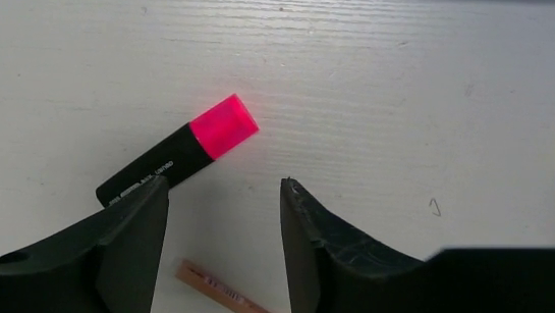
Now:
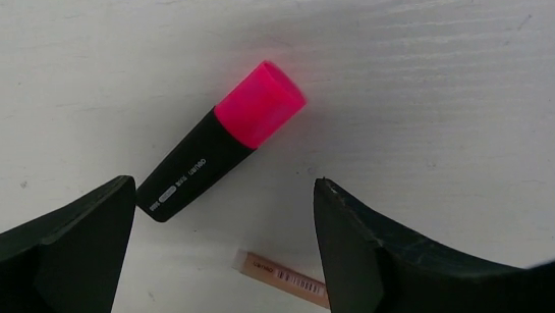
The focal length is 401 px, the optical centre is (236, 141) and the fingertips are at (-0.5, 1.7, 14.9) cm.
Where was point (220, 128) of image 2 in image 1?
[192, 138]
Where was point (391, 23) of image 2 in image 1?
[322, 87]
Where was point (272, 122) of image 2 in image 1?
[232, 140]
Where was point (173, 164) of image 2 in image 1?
[143, 164]
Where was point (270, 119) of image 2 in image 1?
[232, 137]
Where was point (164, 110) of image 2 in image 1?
[144, 120]
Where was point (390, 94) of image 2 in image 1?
[315, 136]
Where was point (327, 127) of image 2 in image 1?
[268, 155]
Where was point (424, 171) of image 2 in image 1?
[333, 200]
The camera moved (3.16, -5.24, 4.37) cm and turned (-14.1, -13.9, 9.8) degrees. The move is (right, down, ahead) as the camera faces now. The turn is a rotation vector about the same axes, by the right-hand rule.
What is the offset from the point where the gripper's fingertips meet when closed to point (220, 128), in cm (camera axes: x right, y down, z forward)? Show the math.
Match in image 1: (192, 138)
Lens distortion: small
Corrected for the turn = (192, 138) rotated by (14.1, 13.9, -9.8) degrees = (281, 36)
Parallax in y = 36 − 128 = -92 px
Pixels from centre = 36 − 141 = -105 px
Depth = (focal length × move down − pixels from centre × move ahead) ÷ parallax = (401 × (-5.24) − (-105) × 4.37) ÷ (-92) = (-2101.24 − (-458.85)) ÷ (-92) = -1642.39 ÷ (-92) = 17.9 cm
Right of the camera = (x − centre x) × depth ÷ focal length = (220 − 236) × 17.9 ÷ 401 = -0.7 cm
Down from the camera = (y − centre y) × depth ÷ focal length = (128 − 141) × 17.9 ÷ 401 = -0.6 cm
Offset = (right, down, depth) − fingertips = (-0.7, -0.6, 17.9) − (-0.5, 1.7, 14.9) = (-0.2, -2.3, 3.0) cm
Would closing now pinch that exact spot? no
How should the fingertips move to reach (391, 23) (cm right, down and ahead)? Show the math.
Match in image 1: (322, 87)
Lens distortion: small
Corrected for the turn = (322, 87) rotated by (14.1, 13.9, -9.8) degrees = (421, -55)
Parallax in y = -55 − 23 = -78 px
Pixels from centre = -55 − 141 = -196 px
Depth = (focal length × move down − pixels from centre × move ahead) ÷ parallax = (401 × (-5.24) − (-196) × 4.37) ÷ (-78) = (-2101.24 − (-856.52)) ÷ (-78) = -1244.72 ÷ (-78) = 16.0 cm
Right of the camera = (x − centre x) × depth ÷ focal length = (391 − 236) × 16.0 ÷ 401 = 6.2 cm
Down from the camera = (y − centre y) × depth ÷ focal length = (23 − 141) × 16.0 ÷ 401 = -4.7 cm
Offset = (right, down, depth) − fingertips = (6.2, -4.7, 16.0) − (-0.5, 1.7, 14.9) = (6.7, -6.4, 1.1) cm
Would closing now pinch that exact spot? no
